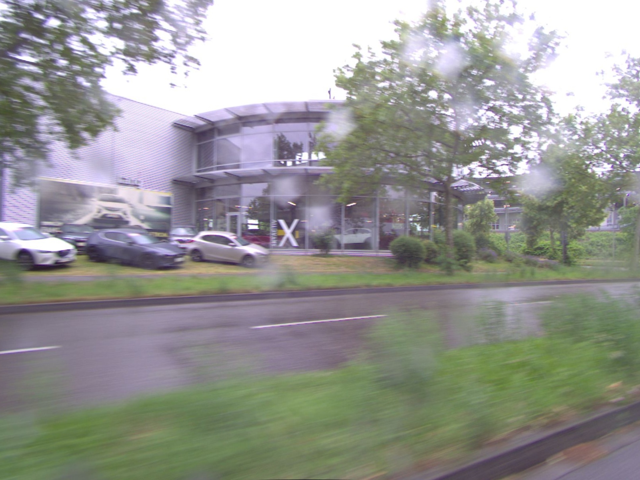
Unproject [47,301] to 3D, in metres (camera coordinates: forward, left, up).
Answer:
(7.85, 5.56, -1.21)

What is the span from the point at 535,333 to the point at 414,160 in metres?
14.5

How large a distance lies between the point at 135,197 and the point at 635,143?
29182 mm

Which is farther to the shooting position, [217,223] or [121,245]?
[217,223]

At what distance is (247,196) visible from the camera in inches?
1283

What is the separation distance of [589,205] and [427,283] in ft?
64.1

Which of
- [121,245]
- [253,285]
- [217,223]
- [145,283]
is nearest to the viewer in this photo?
[145,283]

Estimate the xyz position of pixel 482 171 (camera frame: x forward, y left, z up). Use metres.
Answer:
(18.53, -7.51, 3.06)

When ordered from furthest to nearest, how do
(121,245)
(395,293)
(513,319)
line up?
(121,245)
(395,293)
(513,319)

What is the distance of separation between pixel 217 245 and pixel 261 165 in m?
7.36

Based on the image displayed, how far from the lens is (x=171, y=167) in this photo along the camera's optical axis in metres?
27.7

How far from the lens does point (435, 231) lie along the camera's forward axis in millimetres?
24613

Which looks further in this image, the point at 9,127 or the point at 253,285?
the point at 9,127

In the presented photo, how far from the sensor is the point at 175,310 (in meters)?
9.24

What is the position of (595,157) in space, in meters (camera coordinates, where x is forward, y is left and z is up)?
(22.70, -15.52, 4.45)

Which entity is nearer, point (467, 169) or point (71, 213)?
point (467, 169)

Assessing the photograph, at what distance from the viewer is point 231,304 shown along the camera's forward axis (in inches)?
395

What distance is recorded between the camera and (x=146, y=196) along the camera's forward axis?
26329 mm

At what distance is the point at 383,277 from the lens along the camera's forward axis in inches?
516

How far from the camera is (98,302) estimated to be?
832 centimetres

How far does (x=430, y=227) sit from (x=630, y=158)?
421 inches

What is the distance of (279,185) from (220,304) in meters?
18.2

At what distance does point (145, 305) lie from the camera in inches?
342
